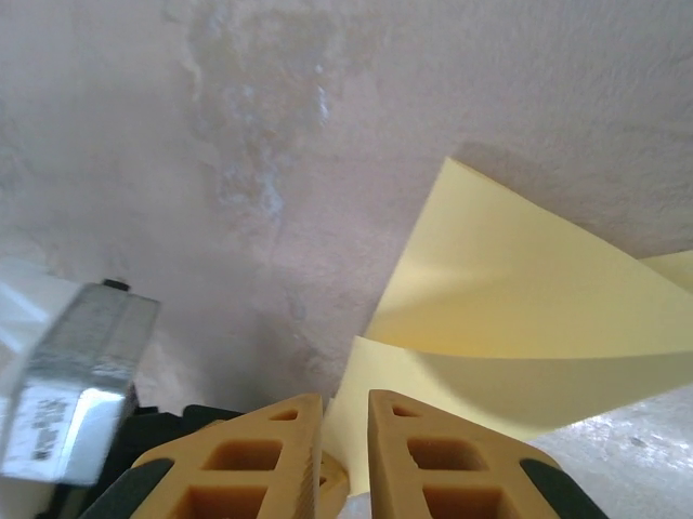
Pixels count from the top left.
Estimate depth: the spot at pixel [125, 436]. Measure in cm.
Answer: Estimated at 15.6 centimetres.
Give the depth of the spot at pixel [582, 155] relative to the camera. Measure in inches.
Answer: Roughly 4.0 inches.
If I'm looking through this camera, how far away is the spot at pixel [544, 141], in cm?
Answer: The depth is 10.5 centimetres.
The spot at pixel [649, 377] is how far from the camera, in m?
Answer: 0.102 metres.
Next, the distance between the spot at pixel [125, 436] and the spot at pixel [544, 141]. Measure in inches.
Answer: About 6.7 inches, straight-line.
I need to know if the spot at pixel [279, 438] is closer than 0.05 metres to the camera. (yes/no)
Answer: no
